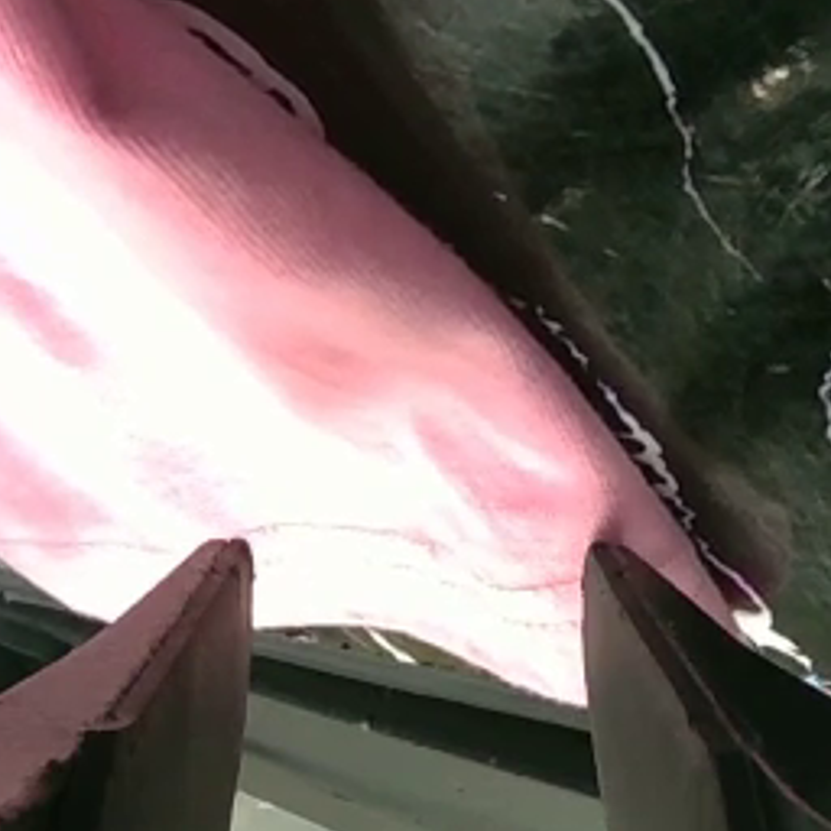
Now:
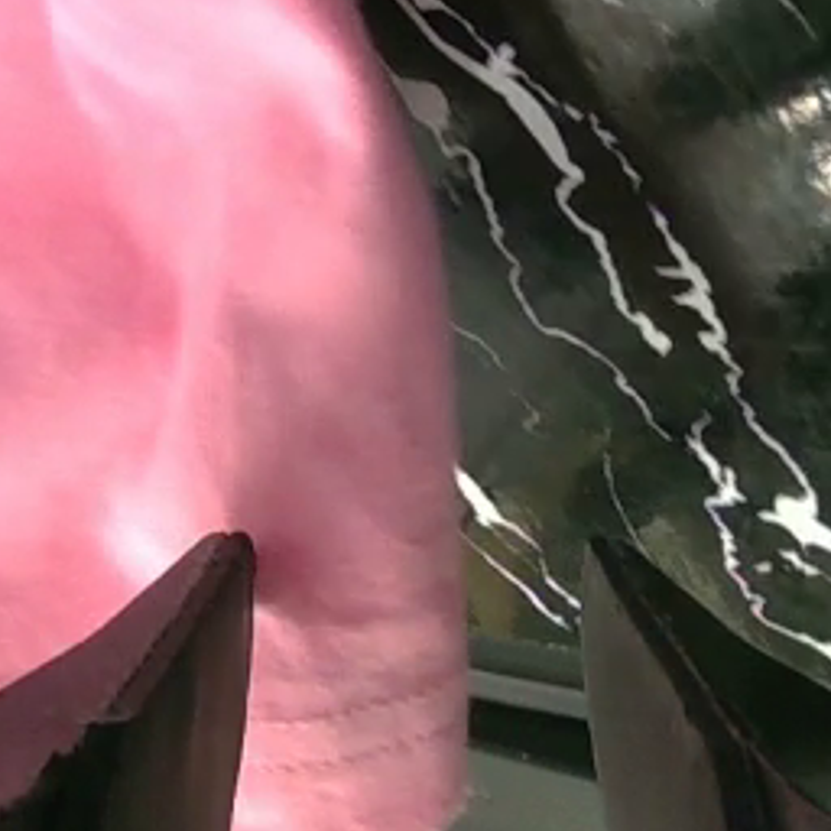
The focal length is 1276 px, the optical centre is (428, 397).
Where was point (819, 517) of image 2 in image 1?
[776, 629]
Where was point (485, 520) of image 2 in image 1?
hidden
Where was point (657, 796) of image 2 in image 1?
on the gripper
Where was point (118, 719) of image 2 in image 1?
on the gripper
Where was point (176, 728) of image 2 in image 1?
on the gripper
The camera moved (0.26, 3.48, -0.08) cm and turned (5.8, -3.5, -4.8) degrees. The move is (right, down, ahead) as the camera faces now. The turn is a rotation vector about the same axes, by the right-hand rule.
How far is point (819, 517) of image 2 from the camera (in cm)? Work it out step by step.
In image 1: (776, 629)
Lens distortion: small
Corrected for the turn = (776, 629) rotated by (-5.8, 3.5, 4.8) degrees = (844, 804)
Disparity in y = 804 − 517 = 287 px
Pixels from centre = 804 − 397 = 407 px
Depth = (focal length × move down − pixels from centre × move ahead) / disparity = (1276 × 3.48 − 407 × (-0.08)) / 287 = (4440.48 − (-32.56)) / 287 = 4473.04 / 287 = 15.6 cm
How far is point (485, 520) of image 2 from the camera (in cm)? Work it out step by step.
In image 1: hidden, so can't triangulate
Estimated depth ≈ 21.6 cm
